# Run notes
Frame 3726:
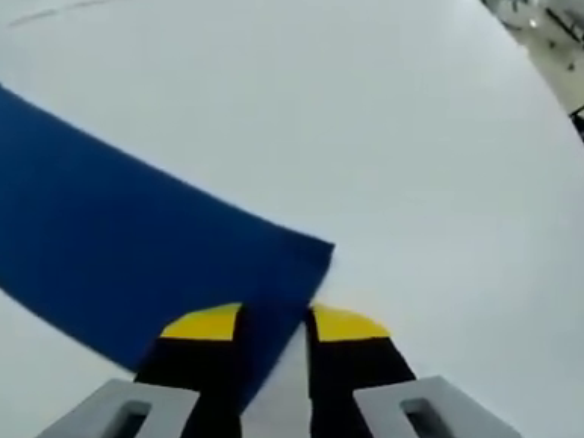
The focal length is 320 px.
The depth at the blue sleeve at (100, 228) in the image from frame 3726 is 139 mm.
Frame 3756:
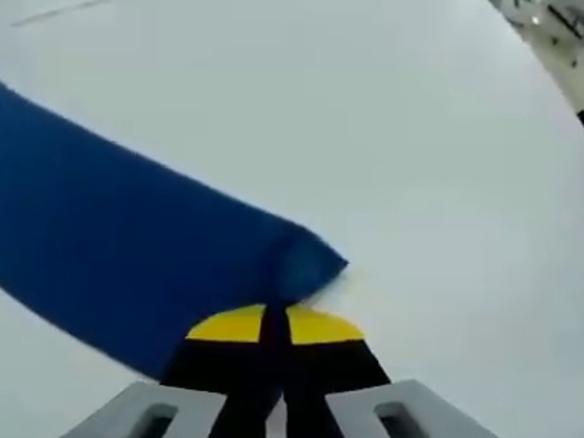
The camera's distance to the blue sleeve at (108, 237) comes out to 140 mm.
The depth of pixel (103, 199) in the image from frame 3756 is 148 mm.
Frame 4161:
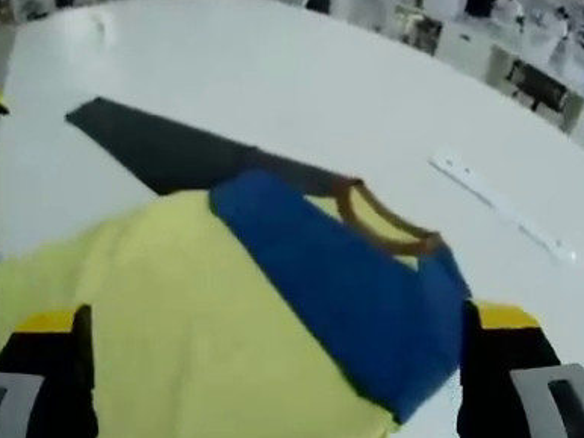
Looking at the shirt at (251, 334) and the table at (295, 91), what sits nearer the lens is the shirt.
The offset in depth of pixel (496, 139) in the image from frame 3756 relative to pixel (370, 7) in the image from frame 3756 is -83 mm.
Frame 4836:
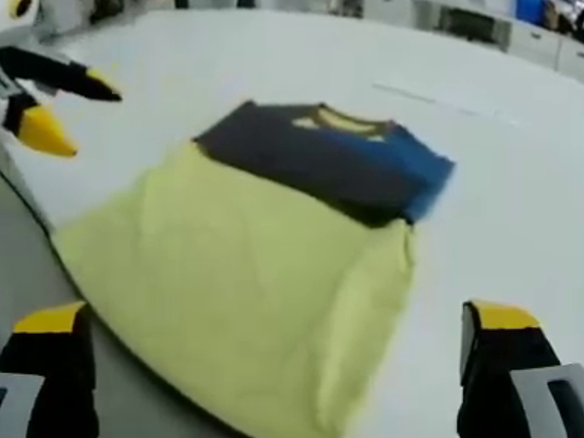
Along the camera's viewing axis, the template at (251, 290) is 280 mm out.
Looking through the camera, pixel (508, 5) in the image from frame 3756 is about 1482 mm away.
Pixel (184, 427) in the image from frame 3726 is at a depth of 51 mm.
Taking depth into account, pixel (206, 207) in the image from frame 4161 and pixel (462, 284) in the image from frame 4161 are 292 mm apart.
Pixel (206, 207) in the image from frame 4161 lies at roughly 344 mm from the camera.
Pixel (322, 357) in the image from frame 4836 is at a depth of 230 mm.
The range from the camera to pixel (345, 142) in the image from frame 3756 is 167 mm.
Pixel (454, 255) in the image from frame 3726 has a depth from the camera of 137 mm.
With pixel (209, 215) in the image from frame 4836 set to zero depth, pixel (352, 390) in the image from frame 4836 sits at -134 mm.
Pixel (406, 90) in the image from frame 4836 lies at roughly 566 mm from the camera.
